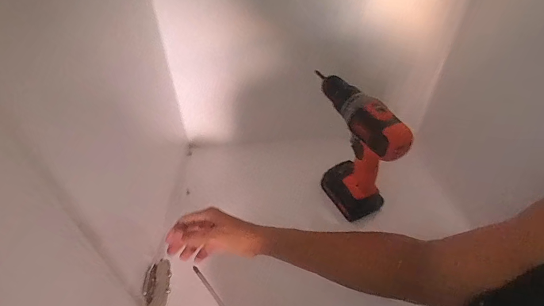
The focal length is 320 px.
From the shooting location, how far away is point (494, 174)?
0.60 m

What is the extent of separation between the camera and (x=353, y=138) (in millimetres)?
558

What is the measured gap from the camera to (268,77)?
674 mm

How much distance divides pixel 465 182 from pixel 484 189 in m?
0.03

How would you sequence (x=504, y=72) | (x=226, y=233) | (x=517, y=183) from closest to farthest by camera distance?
(x=226, y=233), (x=517, y=183), (x=504, y=72)

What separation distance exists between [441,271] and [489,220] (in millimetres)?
291

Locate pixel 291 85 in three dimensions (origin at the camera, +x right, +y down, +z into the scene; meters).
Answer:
(0.040, -0.142, 0.680)

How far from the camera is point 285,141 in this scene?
76.1cm

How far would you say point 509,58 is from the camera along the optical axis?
623 mm

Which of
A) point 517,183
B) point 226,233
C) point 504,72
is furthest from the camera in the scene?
point 504,72

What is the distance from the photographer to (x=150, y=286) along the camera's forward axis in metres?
0.43

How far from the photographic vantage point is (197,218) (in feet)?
1.58

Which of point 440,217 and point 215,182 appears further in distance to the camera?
point 215,182

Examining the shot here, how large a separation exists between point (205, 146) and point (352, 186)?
0.35 m

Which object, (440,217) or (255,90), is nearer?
(440,217)

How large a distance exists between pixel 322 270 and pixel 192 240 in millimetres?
189

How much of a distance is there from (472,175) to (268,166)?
0.43 meters

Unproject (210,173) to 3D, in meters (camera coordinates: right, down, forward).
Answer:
(-0.149, 0.051, 0.782)

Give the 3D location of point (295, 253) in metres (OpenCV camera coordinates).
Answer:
(0.033, 0.142, 0.460)

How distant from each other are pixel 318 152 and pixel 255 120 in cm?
16.7

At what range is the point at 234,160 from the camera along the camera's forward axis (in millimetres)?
782

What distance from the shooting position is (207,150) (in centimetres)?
76.3

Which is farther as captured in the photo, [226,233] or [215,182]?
[215,182]
